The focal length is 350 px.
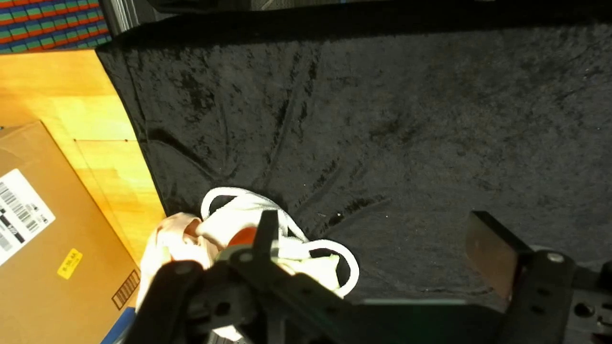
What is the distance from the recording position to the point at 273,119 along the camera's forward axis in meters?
0.500

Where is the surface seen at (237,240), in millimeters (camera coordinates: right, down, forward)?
(-112, 106, 562)

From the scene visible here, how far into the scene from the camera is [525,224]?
50.2 cm

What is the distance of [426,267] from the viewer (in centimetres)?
58.5

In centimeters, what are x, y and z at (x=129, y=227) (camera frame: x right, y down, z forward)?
(-35.2, 10.5, 69.3)

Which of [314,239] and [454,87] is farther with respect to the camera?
[314,239]

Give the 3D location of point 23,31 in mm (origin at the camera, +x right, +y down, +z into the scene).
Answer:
(-807, -406, 998)

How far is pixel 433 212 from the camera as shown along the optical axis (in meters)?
0.524

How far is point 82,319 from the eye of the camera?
622mm

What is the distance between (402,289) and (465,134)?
310 millimetres

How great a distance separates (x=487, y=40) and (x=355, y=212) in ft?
0.966

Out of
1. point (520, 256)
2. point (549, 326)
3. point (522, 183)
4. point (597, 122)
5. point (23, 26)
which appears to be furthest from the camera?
point (23, 26)

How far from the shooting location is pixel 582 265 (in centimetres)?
51.6

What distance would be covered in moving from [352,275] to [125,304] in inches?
18.47

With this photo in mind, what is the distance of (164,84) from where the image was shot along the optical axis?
50.5 centimetres

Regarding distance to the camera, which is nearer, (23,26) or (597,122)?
(597,122)

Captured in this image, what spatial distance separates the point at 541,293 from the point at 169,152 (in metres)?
0.559

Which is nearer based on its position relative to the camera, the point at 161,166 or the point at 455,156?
the point at 455,156

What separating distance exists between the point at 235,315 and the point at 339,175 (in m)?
0.422

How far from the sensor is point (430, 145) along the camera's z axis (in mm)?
470

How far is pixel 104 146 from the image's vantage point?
0.594 m

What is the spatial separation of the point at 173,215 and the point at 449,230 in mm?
464

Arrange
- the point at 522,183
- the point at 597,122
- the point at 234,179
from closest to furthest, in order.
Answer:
the point at 597,122 → the point at 522,183 → the point at 234,179
